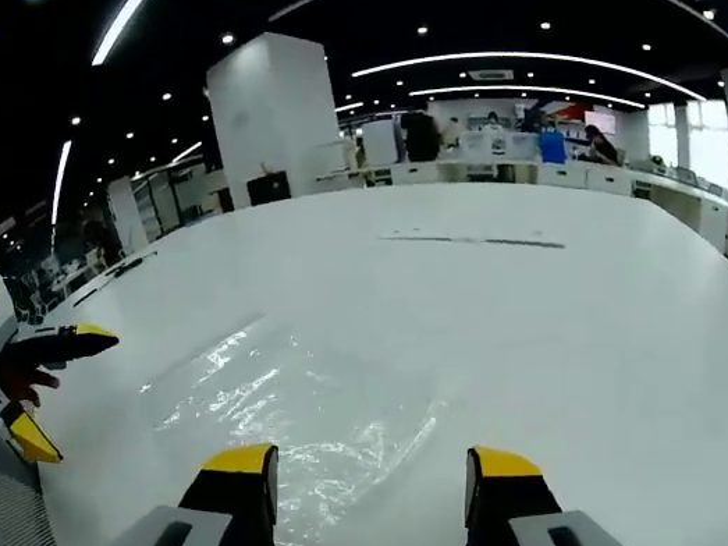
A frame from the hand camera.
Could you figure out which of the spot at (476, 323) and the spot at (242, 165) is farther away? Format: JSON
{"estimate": "spot at (242, 165)"}
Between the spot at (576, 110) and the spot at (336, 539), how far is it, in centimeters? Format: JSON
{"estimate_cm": 657.9}
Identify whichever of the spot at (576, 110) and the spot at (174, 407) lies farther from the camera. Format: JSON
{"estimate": "spot at (576, 110)"}
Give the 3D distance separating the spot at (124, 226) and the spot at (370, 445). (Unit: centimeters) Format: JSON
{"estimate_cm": 588.0}
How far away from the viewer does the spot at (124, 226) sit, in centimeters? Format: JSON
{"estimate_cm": 399.2}
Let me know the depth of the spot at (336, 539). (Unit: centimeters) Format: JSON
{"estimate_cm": 9.7}
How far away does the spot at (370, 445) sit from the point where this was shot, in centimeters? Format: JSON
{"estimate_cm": 15.0}
